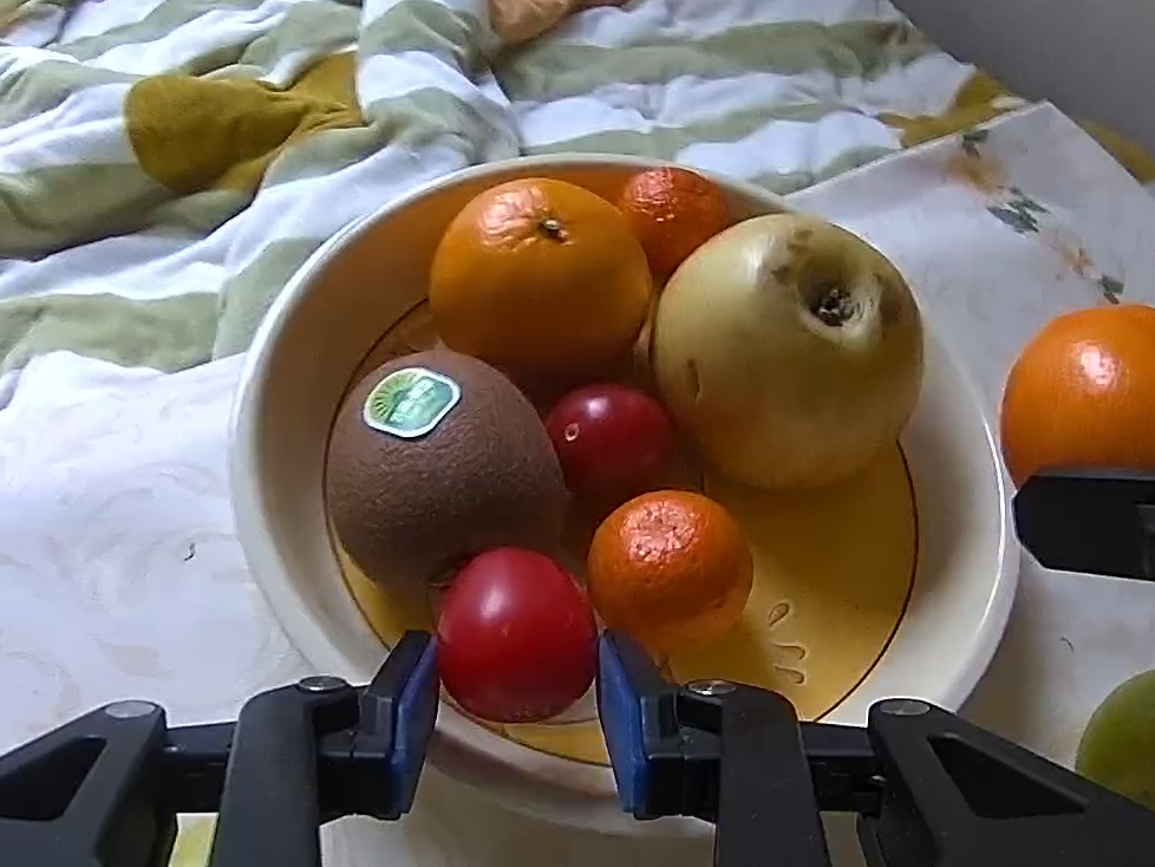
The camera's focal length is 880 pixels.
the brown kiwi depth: 18.1 cm
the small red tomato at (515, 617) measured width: 2.6 cm
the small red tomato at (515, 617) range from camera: 13.8 cm
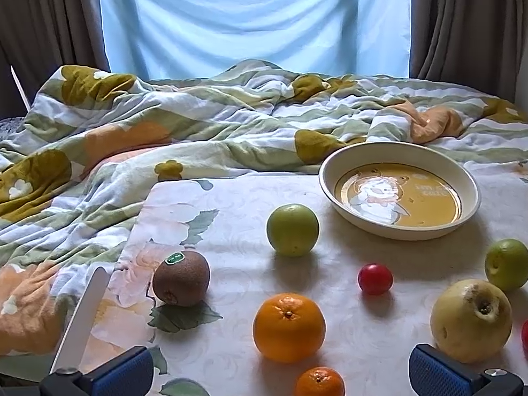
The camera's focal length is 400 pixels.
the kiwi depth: 35.2 cm
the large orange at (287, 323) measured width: 5.6 cm
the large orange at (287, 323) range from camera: 30.0 cm
